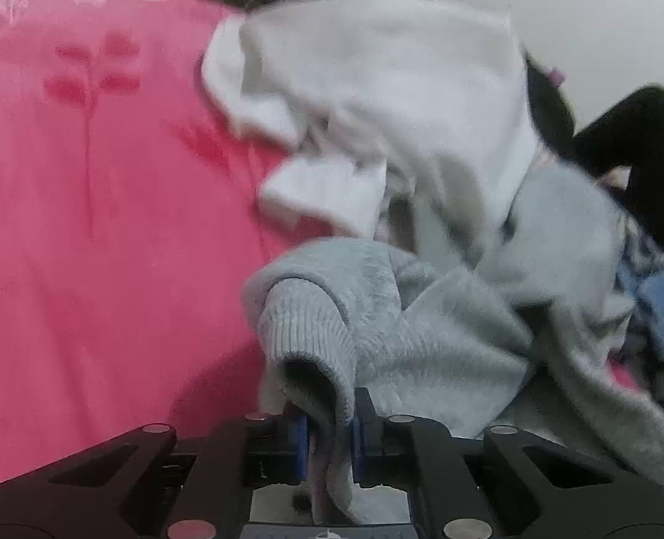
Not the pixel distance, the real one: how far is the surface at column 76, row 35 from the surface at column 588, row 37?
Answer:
197.5 centimeters
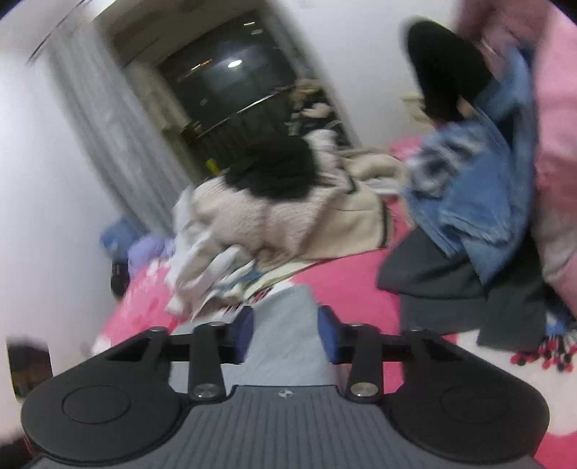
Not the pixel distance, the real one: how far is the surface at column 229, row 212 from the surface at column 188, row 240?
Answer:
10.4 centimeters
